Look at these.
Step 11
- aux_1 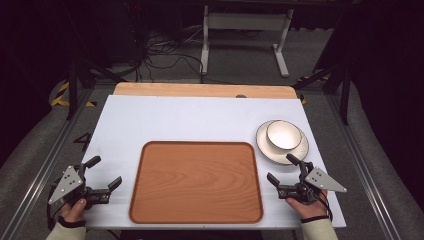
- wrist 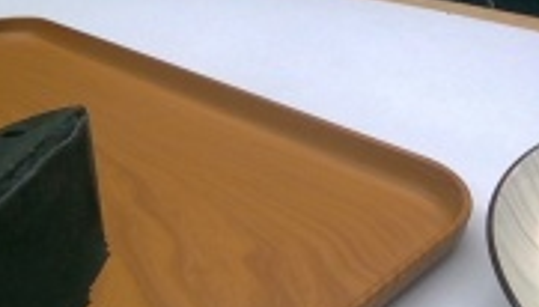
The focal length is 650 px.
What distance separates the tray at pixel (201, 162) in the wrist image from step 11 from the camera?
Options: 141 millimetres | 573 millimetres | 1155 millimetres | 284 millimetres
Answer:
284 millimetres
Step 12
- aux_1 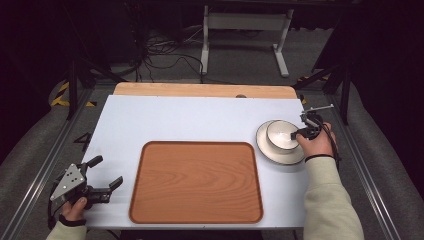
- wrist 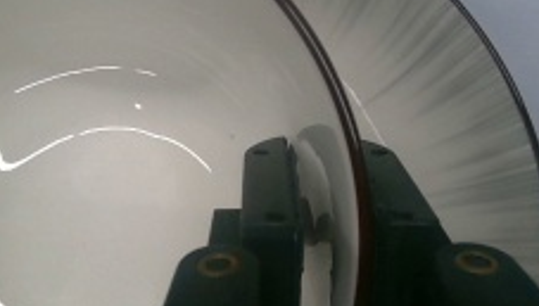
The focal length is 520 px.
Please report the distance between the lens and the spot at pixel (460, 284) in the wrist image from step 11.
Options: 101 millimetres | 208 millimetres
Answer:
208 millimetres
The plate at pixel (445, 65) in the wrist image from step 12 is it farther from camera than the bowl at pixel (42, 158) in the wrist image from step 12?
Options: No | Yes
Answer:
No
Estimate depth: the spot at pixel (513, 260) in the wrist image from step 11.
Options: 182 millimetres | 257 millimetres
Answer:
182 millimetres
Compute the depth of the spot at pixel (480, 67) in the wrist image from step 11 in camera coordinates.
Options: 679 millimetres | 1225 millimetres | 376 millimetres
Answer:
376 millimetres
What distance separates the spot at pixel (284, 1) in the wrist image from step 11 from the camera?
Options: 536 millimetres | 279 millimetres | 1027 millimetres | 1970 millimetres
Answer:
536 millimetres
